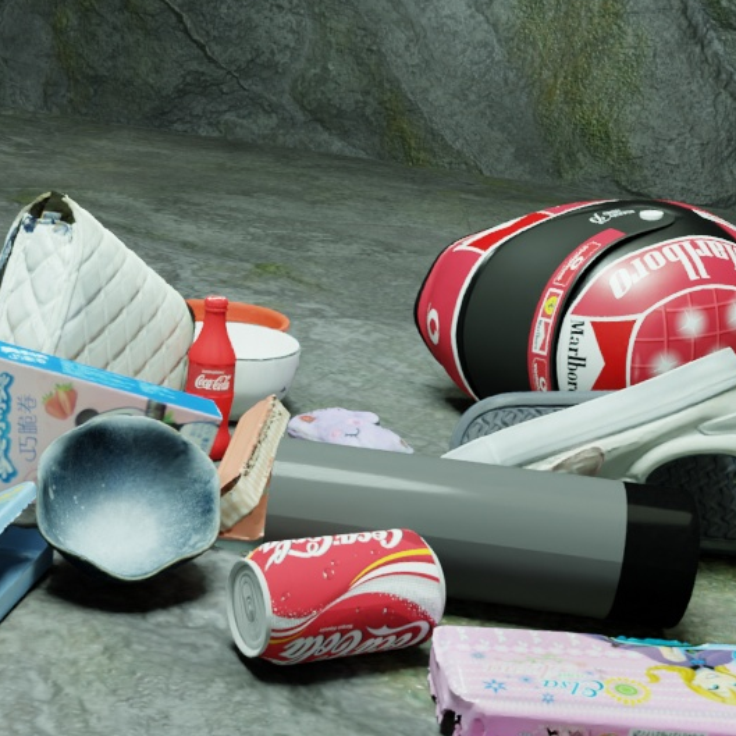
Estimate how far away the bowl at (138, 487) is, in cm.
74.4
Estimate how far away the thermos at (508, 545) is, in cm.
75.4
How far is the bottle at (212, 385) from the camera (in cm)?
93.7
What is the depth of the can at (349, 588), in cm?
67.6
